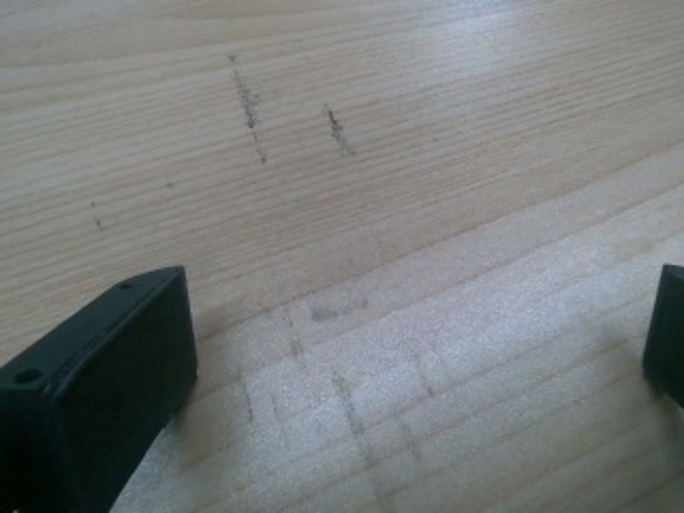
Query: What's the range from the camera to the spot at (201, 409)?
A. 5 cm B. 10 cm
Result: B
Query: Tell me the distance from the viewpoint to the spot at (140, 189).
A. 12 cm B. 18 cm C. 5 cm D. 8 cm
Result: A
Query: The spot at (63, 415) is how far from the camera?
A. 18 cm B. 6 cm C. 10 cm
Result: B
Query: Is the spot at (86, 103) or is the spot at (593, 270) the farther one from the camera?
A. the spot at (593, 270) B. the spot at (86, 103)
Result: B
